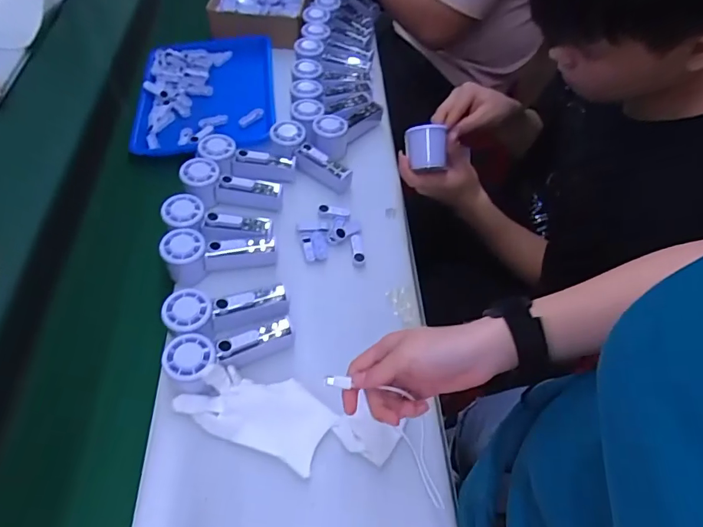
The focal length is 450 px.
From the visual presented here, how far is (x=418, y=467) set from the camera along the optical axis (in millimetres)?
499

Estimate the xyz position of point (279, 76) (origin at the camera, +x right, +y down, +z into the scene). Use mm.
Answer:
(-143, -368, 889)

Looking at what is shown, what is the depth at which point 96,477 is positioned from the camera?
75.6cm

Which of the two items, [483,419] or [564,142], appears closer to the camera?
[483,419]

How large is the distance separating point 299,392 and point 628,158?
52.9cm

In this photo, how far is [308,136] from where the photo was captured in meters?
0.732

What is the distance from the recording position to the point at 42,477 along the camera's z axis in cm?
70.0

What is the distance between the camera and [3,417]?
695 mm

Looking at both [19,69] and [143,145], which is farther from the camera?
[19,69]

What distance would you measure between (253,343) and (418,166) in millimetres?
329

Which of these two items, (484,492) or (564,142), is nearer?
(484,492)

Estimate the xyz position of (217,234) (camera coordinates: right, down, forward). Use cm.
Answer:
(-19.2, -4.1, 63.9)

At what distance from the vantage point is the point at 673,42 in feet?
1.467

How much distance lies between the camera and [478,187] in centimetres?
70.4

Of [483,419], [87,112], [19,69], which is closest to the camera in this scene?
[483,419]

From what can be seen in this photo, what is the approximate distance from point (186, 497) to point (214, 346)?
6.24 inches

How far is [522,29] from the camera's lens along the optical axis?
978 millimetres

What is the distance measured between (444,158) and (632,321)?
432 mm

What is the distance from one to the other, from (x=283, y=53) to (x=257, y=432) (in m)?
0.756

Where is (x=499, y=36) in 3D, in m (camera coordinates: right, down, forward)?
(0.312, -0.482, 0.984)

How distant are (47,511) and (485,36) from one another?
1189 mm

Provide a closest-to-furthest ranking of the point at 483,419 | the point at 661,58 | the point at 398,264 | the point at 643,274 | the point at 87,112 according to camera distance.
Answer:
the point at 643,274 < the point at 661,58 < the point at 483,419 < the point at 398,264 < the point at 87,112

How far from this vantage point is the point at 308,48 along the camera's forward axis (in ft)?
2.911
